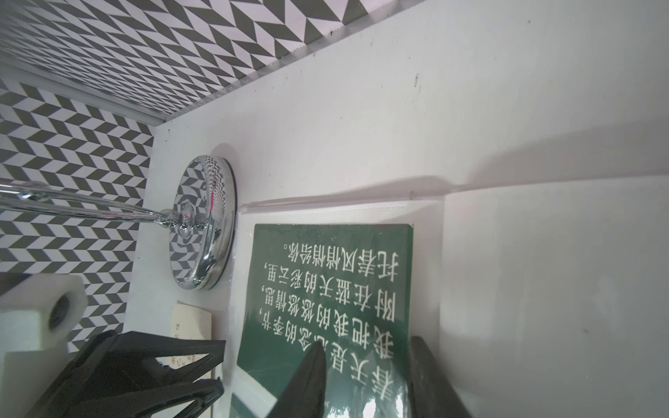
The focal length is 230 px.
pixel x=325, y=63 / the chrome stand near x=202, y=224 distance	0.197 meters
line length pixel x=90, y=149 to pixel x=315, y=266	0.675 meters
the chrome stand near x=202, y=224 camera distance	0.254 meters
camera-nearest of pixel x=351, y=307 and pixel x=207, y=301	Pixel x=351, y=307
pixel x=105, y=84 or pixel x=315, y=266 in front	Pixel x=315, y=266
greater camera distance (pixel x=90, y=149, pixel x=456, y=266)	Pixel x=90, y=149
